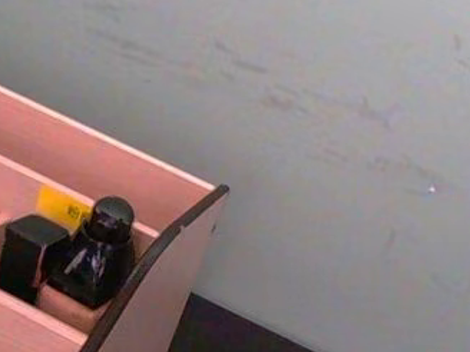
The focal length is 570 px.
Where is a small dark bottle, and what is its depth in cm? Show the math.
Pixel: (93, 268)
Endpoints: (74, 297), (130, 206)
Apparent span = √((130 − 74)² + (297 − 206)²) = 107 px
True span ≈ 4.2 cm
Depth = focal length × true span / apparent span = 570 × 4.2 / 107 = 22.4 cm
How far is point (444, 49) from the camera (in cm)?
35.2
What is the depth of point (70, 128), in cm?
30.2
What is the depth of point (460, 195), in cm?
38.0
